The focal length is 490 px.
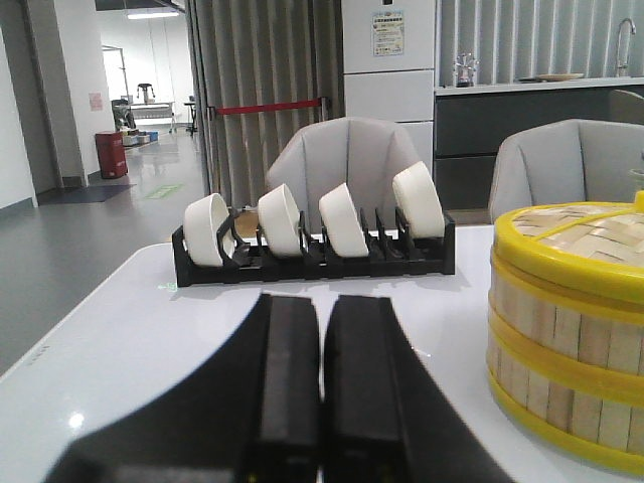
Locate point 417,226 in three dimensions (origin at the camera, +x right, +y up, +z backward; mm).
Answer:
(138, -11, -722)

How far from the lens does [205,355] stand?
0.54m

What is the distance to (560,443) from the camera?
0.37m

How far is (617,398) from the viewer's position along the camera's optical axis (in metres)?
0.34

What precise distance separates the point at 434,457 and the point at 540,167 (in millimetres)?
1114

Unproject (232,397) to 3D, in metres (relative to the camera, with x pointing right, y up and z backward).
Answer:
(-0.015, -0.031, -0.085)

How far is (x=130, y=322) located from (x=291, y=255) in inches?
9.32

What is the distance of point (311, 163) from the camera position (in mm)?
1570

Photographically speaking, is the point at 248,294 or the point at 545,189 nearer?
the point at 248,294

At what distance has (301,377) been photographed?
9.6 centimetres

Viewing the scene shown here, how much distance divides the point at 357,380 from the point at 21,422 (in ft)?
1.53

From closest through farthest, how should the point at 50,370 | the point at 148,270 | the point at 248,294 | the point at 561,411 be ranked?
the point at 561,411 → the point at 50,370 → the point at 248,294 → the point at 148,270

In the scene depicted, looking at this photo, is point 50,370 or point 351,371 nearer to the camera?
point 351,371

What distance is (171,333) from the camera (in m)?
0.59

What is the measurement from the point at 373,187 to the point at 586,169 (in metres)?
0.61

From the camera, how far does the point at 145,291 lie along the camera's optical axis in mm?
718

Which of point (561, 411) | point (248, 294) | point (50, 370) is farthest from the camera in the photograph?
point (248, 294)

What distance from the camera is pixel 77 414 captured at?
1.472ft

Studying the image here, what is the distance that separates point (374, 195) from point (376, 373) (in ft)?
4.78

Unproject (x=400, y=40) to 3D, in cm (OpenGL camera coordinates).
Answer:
(44.4, 101.4, -281.6)

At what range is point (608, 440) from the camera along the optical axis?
0.35 metres

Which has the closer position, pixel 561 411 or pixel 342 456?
pixel 342 456

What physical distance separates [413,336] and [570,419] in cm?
20.4
